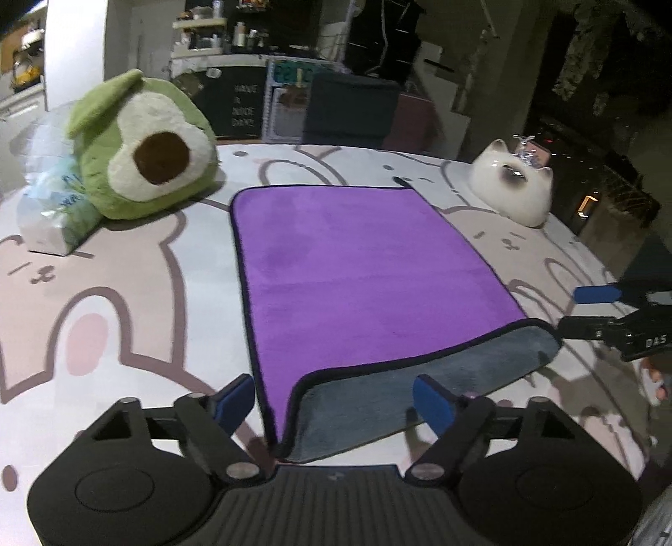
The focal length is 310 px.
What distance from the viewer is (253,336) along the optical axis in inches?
9.01

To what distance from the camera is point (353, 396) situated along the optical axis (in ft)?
0.650

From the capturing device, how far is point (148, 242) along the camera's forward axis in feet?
0.934

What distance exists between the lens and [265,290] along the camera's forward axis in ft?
0.860

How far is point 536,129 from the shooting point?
215.1 centimetres

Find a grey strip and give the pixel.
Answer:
[392,394]

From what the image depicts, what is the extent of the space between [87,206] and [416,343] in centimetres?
36.6

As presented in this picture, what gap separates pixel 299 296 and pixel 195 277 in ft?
0.323

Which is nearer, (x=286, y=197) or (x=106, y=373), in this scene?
(x=106, y=373)

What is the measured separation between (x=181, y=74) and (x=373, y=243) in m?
1.929

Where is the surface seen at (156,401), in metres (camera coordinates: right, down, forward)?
(-0.122, 0.064, 0.182)

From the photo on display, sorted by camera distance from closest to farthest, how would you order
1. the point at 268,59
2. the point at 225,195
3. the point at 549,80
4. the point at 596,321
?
the point at 596,321 → the point at 225,195 → the point at 268,59 → the point at 549,80

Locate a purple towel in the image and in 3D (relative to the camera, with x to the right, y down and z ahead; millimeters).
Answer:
(356, 269), at (22, -36, 304)

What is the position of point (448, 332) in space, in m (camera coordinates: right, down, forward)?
(0.103, 0.023, 0.270)

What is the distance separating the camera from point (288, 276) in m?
0.278

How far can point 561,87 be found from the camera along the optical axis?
4.117 ft

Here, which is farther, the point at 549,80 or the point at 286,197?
the point at 549,80

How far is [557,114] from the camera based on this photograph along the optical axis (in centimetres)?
188.1

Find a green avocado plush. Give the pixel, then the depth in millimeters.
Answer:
(143, 147), 260 millimeters

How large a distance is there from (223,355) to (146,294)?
0.098m

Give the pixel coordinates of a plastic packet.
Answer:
(54, 210)
